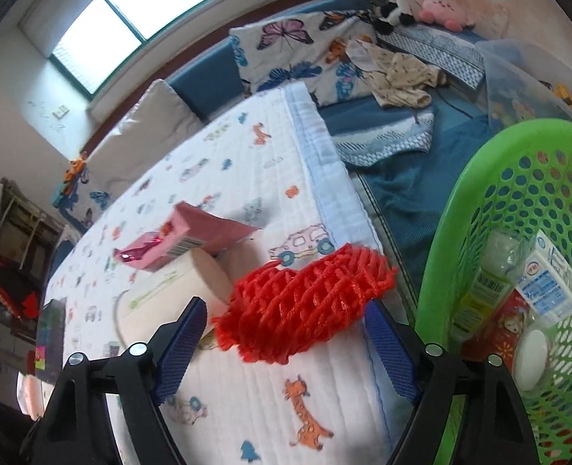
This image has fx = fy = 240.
The surface at column 291, row 317 is how far from the camera?
Answer:
4.3 inches
Please tell me the depth of the surface at column 159, row 243 as seen from the camera.
Answer:
6.3 inches
How far away from the viewer does the surface at column 443, row 186 sit?
Answer:
17.4 inches
What's the range from the camera to the surface at column 307, row 413?
Answer:
4.5 inches
